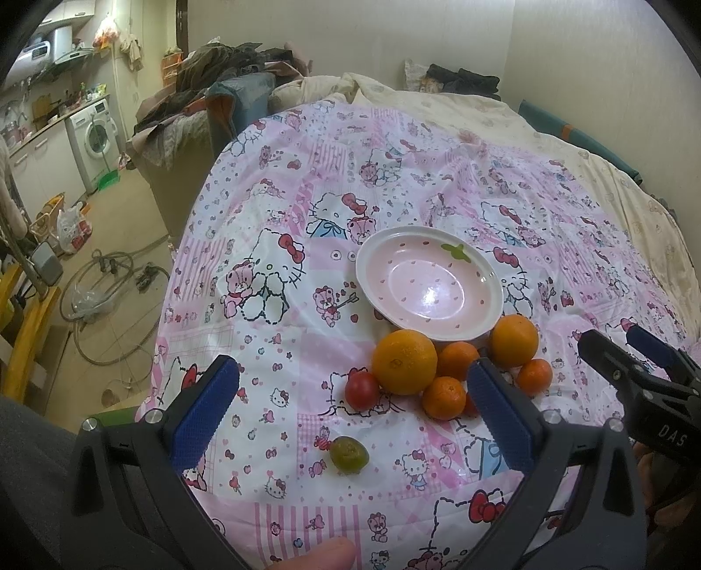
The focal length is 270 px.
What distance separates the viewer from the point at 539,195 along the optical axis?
553 millimetres

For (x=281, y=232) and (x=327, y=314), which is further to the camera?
(x=281, y=232)

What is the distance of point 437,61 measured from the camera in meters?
1.201

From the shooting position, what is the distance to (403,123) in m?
0.718

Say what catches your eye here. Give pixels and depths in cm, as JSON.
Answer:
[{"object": "printed cover", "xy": [285, 197], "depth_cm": 42.2}, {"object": "pink plate", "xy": [364, 272], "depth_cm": 32.7}, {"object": "small green fruit", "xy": [348, 454], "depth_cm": 17.7}, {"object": "tomato", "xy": [362, 390], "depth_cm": 22.4}, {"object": "large orange", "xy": [404, 362], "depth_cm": 22.6}]

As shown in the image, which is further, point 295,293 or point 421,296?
point 421,296

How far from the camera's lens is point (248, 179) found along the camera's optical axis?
439mm

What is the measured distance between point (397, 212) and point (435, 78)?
1.382m

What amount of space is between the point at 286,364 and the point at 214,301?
121mm

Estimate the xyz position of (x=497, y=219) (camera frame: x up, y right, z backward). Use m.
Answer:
(0.122, 0.286, -0.466)

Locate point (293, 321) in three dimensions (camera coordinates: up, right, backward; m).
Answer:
(-0.040, -0.061, -0.272)

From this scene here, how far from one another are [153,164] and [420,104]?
1158 mm

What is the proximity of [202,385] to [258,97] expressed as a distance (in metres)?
0.680

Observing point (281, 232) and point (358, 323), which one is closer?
point (358, 323)

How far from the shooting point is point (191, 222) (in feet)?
1.171

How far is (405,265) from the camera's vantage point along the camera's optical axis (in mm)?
373

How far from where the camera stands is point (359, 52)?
1144 millimetres

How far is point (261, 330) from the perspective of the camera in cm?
26.2
